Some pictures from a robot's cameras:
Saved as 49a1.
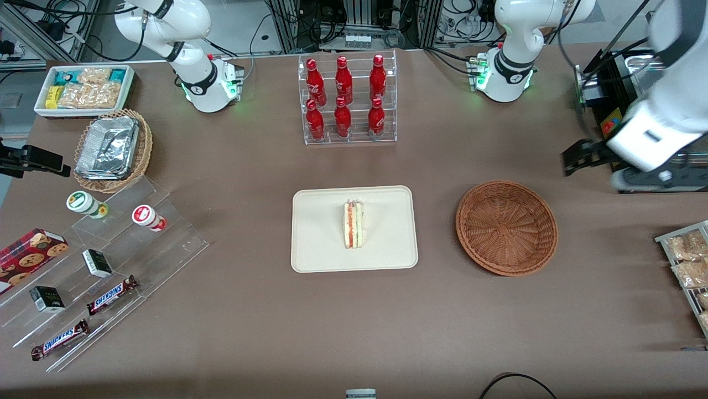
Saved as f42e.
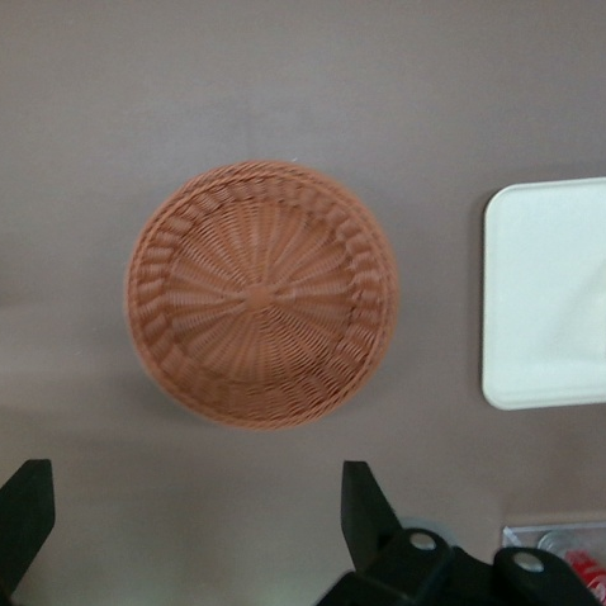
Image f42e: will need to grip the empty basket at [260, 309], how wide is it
About 29.1 cm.

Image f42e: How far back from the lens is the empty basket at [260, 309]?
About 57.1 cm.

